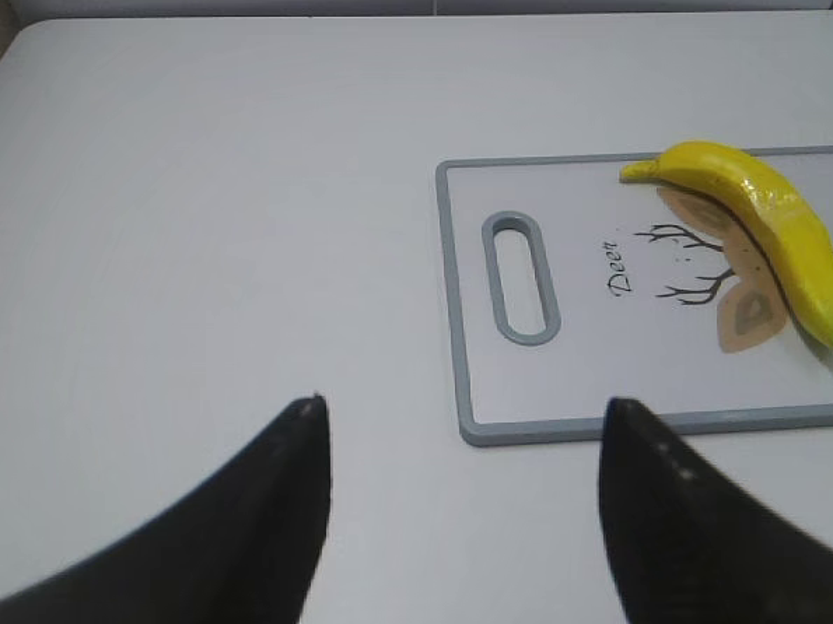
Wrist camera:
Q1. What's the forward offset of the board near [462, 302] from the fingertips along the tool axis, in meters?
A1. About 0.297 meters.

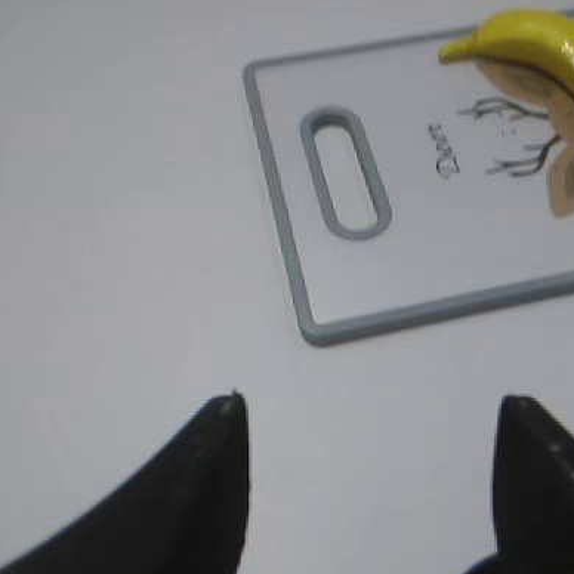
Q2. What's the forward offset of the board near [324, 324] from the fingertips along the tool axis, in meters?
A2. About 0.255 meters.

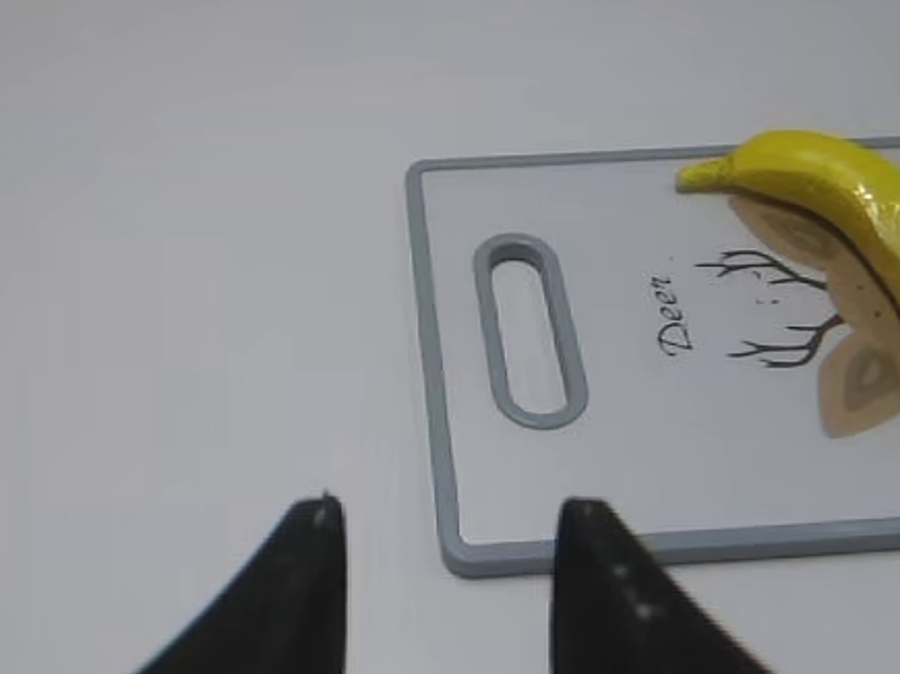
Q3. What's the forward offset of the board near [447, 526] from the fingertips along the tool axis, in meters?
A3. About 0.230 meters.

